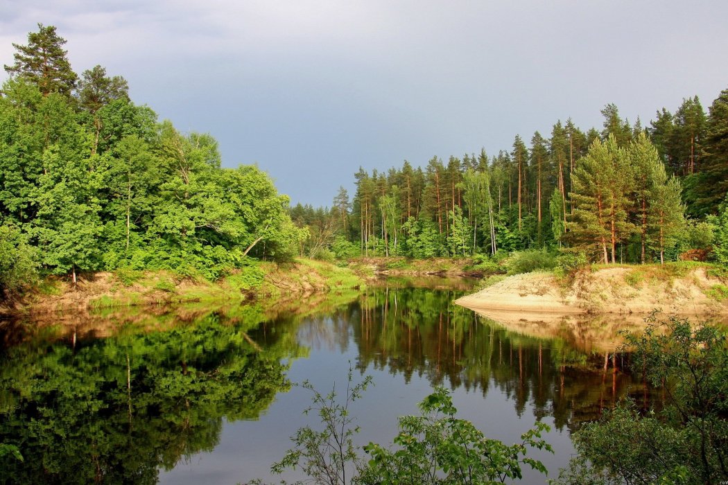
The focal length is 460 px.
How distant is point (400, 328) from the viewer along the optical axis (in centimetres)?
3466

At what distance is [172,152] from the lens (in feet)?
154

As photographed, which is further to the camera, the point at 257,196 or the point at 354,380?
the point at 257,196

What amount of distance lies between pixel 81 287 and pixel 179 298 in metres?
8.46

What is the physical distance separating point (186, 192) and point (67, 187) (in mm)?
11076

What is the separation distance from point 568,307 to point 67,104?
5302 cm

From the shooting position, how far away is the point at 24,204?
3616 centimetres

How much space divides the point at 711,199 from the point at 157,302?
183 feet

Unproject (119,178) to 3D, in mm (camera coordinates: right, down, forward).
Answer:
(-22846, -5995, 42562)

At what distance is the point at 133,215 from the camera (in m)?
45.5

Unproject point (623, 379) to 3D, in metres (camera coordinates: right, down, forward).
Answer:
(11.59, 6.11, 20.33)

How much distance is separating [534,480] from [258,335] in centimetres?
2192

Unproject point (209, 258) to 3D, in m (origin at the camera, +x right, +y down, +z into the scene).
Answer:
(-16.27, 1.64, 47.81)

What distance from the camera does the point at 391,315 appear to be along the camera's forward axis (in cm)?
4056

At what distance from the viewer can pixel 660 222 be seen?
41500 millimetres

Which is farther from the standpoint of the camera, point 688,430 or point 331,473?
point 331,473

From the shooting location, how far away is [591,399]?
17.7m

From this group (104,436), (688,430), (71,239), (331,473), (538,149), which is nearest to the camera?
(688,430)

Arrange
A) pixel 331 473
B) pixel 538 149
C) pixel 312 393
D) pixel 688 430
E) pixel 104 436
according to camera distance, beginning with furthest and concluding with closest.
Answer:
pixel 538 149 > pixel 312 393 > pixel 104 436 > pixel 331 473 > pixel 688 430

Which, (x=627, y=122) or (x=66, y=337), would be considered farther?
(x=627, y=122)

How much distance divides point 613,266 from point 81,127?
48915 millimetres

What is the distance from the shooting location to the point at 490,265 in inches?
3086

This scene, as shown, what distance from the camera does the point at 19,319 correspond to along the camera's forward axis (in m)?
32.8
